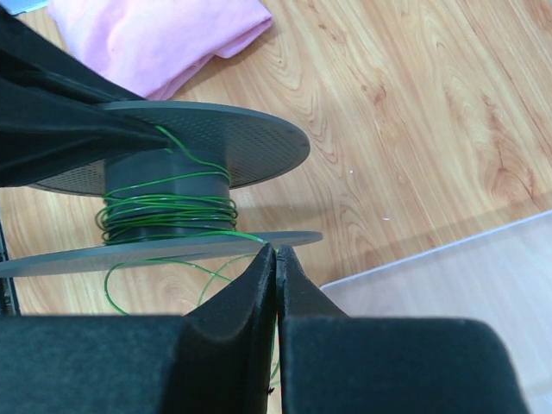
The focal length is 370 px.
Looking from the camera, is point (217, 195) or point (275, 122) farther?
point (217, 195)

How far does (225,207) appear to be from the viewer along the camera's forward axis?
238 mm

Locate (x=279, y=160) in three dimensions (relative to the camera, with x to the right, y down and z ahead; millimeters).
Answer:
(3, -32, 260)

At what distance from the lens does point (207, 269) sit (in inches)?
15.96

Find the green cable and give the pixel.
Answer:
(165, 208)

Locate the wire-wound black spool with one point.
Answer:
[226, 139]

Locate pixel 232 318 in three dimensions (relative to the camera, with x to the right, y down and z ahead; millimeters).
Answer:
(-9, 23, 78)

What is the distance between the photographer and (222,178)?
0.241 metres

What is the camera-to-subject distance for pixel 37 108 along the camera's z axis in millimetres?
136

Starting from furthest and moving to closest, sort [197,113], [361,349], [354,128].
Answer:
[354,128]
[197,113]
[361,349]

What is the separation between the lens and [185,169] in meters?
0.220

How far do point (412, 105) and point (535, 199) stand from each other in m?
0.168

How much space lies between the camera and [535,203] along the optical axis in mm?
384

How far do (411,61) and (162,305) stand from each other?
1.304 ft

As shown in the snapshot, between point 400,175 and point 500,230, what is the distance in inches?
4.71

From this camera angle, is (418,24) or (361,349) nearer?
(361,349)

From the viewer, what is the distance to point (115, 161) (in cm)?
22.2

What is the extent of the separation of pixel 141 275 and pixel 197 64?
0.819ft

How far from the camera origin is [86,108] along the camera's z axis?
15.5 centimetres
